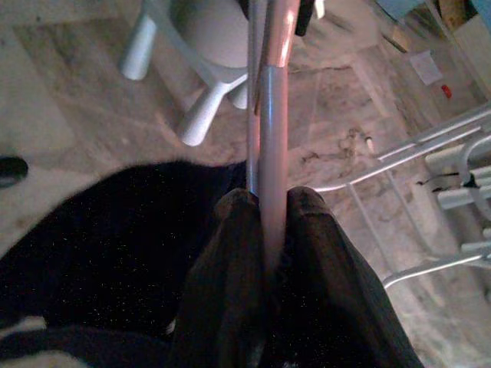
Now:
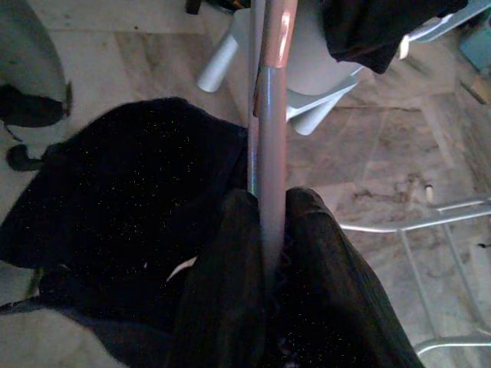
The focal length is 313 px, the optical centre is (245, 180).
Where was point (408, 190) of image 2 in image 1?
[351, 145]
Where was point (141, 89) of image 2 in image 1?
[59, 87]
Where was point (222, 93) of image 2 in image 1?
[152, 79]
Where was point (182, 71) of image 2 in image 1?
[103, 61]
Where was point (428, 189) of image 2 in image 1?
[368, 141]
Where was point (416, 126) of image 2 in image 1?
[349, 83]
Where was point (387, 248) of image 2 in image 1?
[340, 203]
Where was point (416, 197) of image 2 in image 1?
[359, 150]
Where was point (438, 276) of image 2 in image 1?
[388, 219]
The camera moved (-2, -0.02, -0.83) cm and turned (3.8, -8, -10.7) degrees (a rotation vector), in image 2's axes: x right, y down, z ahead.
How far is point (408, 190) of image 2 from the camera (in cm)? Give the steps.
In image 1: (351, 145)
Lens distortion: small
Without the rotation = (351, 145) rotated by (-3.8, 8, 10.7) degrees = (405, 190)
Disparity in x = 405 - 408 = -3 px, too small to triangulate
Depth ≈ 119.0 cm
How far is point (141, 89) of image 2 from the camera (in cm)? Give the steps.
In image 1: (59, 87)
Lens distortion: small
Without the rotation = (59, 87) rotated by (-3.8, 8, 10.7) degrees = (133, 88)
Disparity in x = 133 - 141 = -8 px, too small to triangulate
Depth ≈ 88.5 cm
